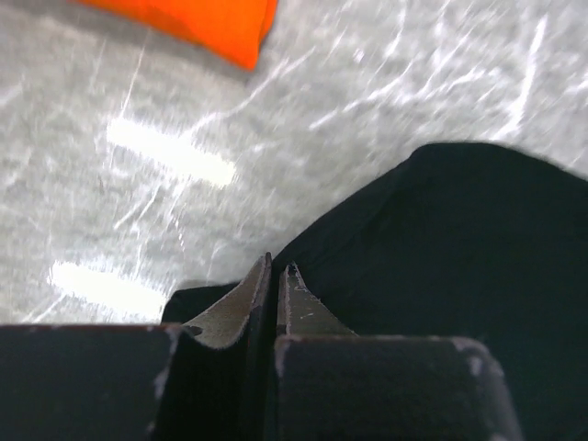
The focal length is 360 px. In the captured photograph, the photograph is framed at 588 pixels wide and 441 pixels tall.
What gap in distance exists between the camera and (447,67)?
28.1cm

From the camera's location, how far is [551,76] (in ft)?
0.993

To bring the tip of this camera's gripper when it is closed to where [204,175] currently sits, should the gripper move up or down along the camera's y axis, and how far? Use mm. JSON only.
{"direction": "up", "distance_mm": 50}

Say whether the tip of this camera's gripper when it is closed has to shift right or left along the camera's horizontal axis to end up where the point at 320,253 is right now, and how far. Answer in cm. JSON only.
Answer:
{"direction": "right", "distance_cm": 2.5}

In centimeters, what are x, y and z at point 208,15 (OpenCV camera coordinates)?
(-4.8, -11.7, 20.1)

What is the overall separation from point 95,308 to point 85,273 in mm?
24

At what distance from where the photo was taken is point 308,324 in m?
0.081

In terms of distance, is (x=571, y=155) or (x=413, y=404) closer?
(x=413, y=404)

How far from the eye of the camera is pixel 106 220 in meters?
0.233

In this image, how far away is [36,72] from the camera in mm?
221

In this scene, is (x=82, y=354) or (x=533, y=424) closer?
(x=82, y=354)

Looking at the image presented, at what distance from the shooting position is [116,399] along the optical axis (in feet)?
0.097

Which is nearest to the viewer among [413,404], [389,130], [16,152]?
[413,404]

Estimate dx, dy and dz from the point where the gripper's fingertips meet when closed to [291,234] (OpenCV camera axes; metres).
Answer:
(0.005, -0.009, 0.111)

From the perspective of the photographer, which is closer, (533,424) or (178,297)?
(178,297)

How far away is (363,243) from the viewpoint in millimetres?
249

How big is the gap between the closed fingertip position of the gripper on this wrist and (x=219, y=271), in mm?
111

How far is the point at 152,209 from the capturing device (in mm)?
239

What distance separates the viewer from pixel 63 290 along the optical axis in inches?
9.03

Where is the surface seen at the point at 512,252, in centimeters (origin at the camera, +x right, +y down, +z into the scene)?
(16.6, 2.2, 26.9)

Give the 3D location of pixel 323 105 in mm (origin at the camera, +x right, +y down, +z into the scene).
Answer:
(23, -86, 261)

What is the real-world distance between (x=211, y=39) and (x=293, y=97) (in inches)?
2.76

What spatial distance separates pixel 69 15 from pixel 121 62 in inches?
1.58

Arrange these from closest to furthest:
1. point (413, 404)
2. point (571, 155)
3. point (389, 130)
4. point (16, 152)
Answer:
point (413, 404), point (16, 152), point (389, 130), point (571, 155)

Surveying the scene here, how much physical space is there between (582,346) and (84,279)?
0.358 metres

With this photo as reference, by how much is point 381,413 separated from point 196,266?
230 millimetres

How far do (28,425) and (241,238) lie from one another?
0.224m
